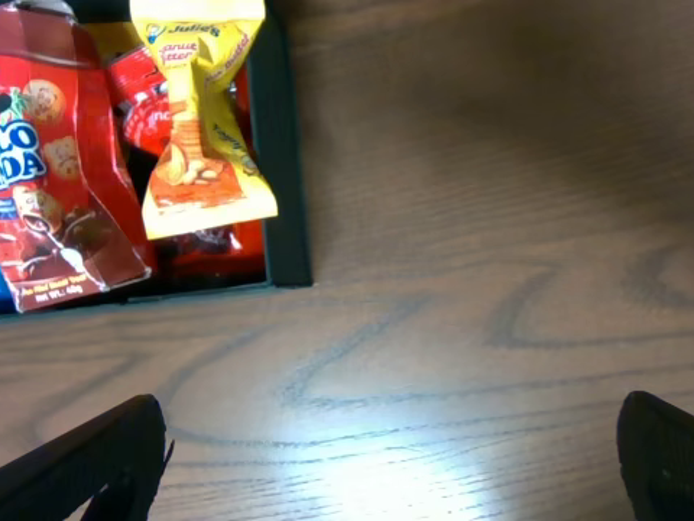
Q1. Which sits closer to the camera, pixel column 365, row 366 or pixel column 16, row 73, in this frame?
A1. Pixel column 16, row 73

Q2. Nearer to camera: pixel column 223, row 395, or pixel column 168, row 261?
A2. Pixel column 168, row 261

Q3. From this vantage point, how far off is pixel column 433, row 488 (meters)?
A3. 0.294m

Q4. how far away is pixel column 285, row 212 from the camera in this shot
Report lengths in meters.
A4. 0.272m

